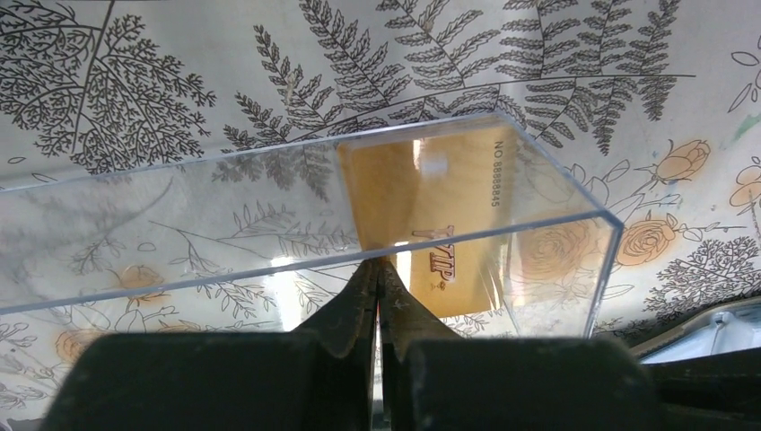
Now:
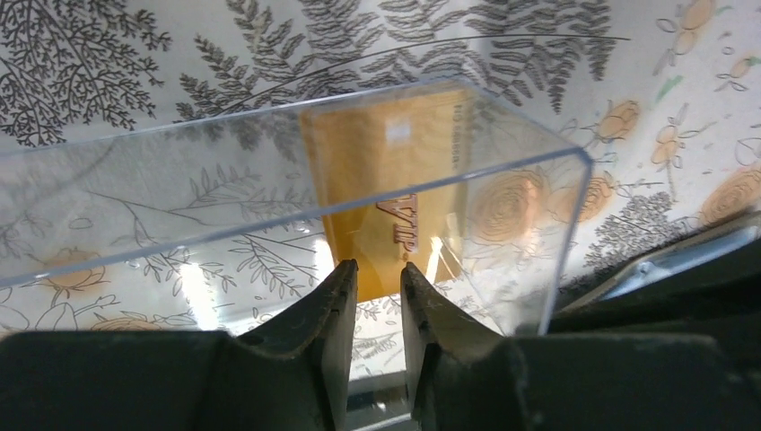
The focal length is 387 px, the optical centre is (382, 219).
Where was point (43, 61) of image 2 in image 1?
[117, 118]
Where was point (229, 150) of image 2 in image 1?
[267, 189]
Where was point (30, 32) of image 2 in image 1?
[107, 97]
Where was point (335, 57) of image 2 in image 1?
[363, 106]
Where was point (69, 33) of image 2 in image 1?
[136, 96]
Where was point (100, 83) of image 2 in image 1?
[159, 135]
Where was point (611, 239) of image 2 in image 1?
[678, 284]
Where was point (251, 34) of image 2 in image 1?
[284, 89]
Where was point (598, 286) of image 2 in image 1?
[661, 334]
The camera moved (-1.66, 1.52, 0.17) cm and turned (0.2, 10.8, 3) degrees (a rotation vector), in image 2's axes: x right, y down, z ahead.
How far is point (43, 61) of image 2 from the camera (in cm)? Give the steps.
In image 1: (117, 118)
Lens distortion: small
With the camera's turn undone = (117, 118) rotated by (-0.2, -10.8, -3) degrees = (-14, 121)
Disparity in y = 121 - 61 = 60 px
Pixels from centre = 121 - 219 = -98 px
Depth = (focal length · move down - pixels from centre · move ahead) / disparity = (387 · 1.52 - (-98) · 0.17) / 60 = (588.24 - (-16.66)) / 60 = 604.9 / 60 = 10.1 cm
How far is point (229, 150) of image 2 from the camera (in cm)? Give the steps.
In image 1: (267, 189)
Lens distortion: small
With the camera's turn undone = (267, 189) rotated by (-0.2, -10.8, -3) degrees = (180, 197)
Disparity in x = 180 - 229 = -49 px
Pixels from centre = 180 - 382 = -202 px
Depth = (focal length · move right - pixels from centre · move ahead) / disparity = (387 · (-1.66) - (-202) · 0.17) / (-49) = (-642.42 - (-34.34)) / (-49) = -608.08 / (-49) = 12.4 cm
